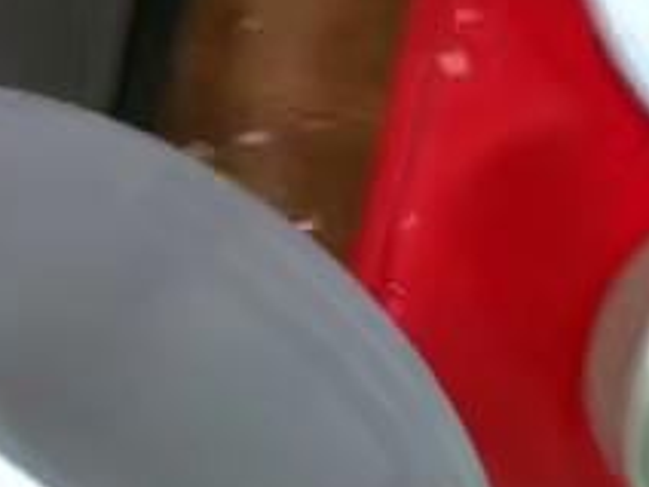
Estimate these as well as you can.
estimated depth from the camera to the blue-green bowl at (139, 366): 6.8 centimetres
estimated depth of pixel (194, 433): 6.6 centimetres
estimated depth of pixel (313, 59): 25.6 centimetres
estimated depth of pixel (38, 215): 7.6 centimetres
